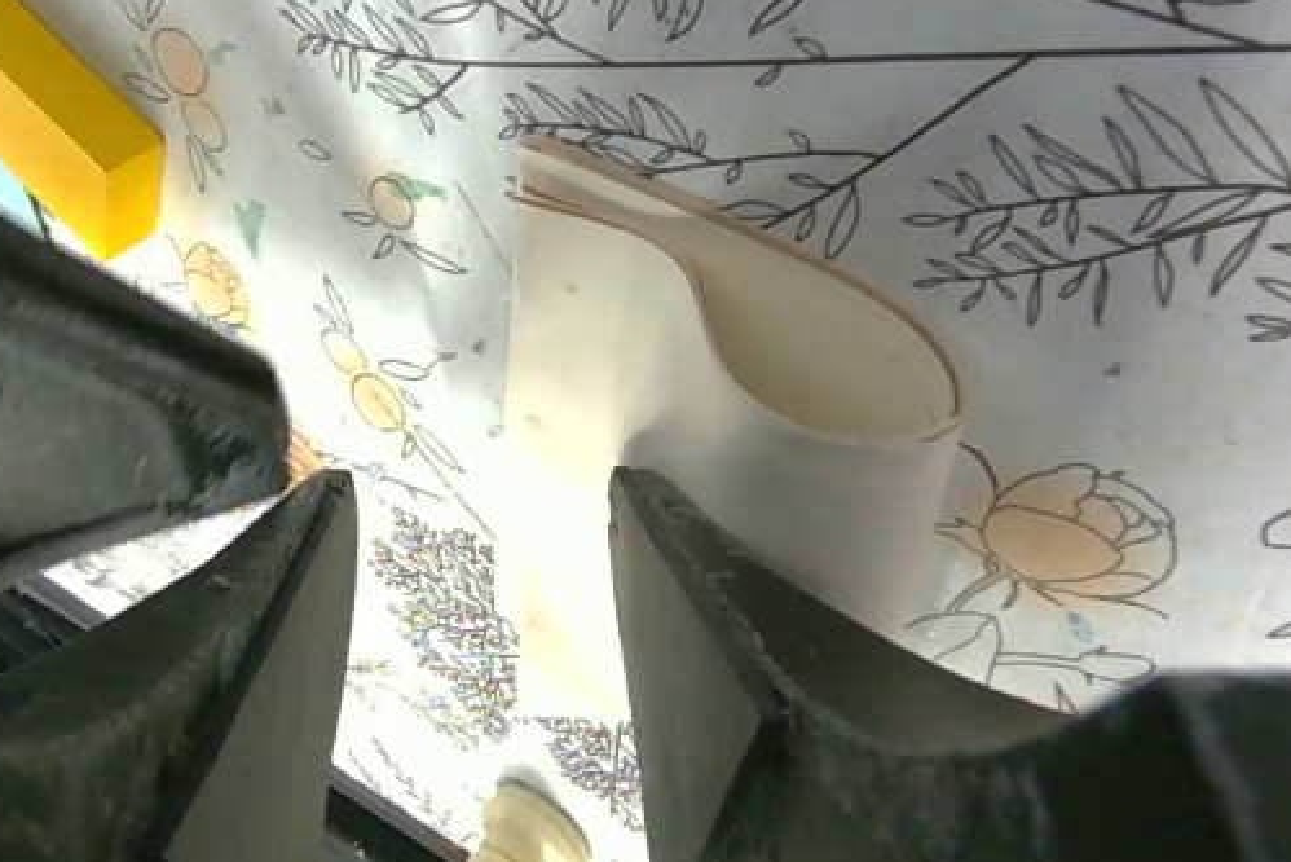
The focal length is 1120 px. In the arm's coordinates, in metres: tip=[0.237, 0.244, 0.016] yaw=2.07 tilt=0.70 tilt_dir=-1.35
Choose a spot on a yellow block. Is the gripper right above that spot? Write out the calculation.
Yellow block: pixel (55, 122)
Going straight down, the gripper lands at: (544, 436)
Offset right in the image: about -0.090 m
Offset up in the image: about 0.024 m
Image right, in the arm's axes = (cos(yaw), sin(yaw)) = (cos(2.07), sin(2.07)) = (-0.479, 0.878)
Image up, in the arm's axes = (-sin(yaw), cos(yaw)) = (-0.878, -0.479)
Move = offset right * image right + offset up * image up = -0.090 * (-0.479, 0.878) + 0.024 * (-0.878, -0.479) = (0.022, -0.091) m
Target = tip + move = (0.237, 0.244) + (0.022, -0.091) = (0.259, 0.153) m
Distance to move = sqrt(0.022^2 + (-0.091)^2) = 0.094 m
Lined up (within 0.02 m)? 0.094 >= 0.02, so no
